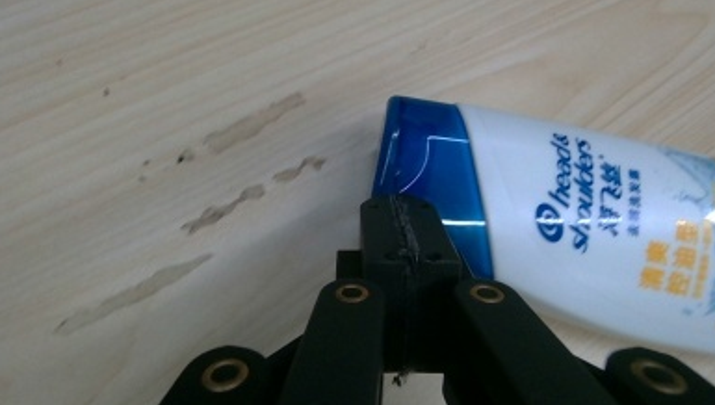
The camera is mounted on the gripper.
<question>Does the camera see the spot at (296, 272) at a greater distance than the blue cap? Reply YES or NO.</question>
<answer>YES</answer>
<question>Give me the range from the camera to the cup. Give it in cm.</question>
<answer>not in this picture</answer>
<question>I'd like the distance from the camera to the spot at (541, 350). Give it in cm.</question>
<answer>5.7</answer>
